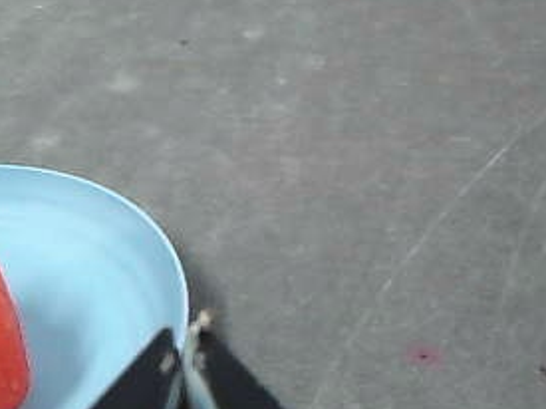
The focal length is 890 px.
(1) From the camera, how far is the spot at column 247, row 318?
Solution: 31.6 cm from the camera.
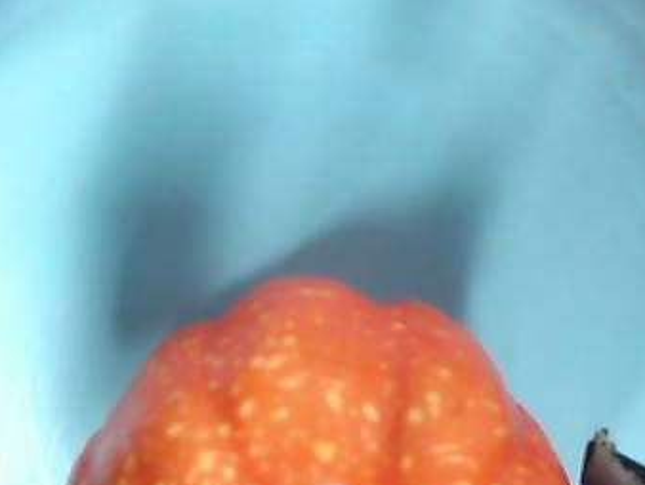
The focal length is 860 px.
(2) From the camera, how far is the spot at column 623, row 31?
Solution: 14.9 cm from the camera.
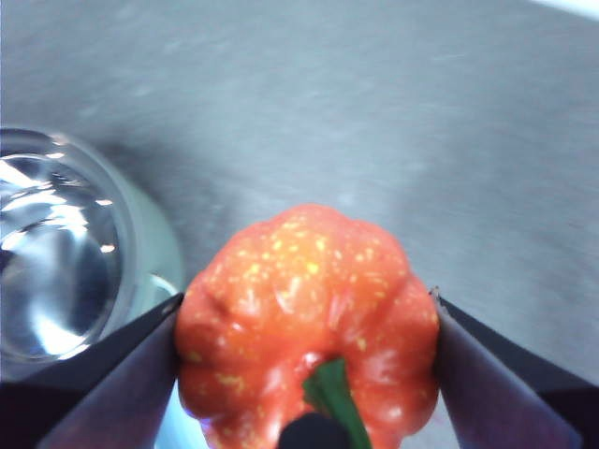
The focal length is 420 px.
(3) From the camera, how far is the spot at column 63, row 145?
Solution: 33.1 cm from the camera.
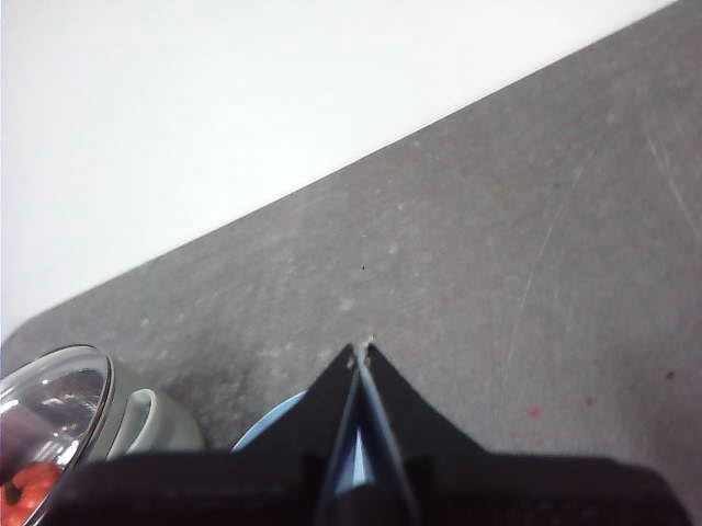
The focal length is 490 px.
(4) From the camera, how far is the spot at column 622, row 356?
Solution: 34.2 cm from the camera.
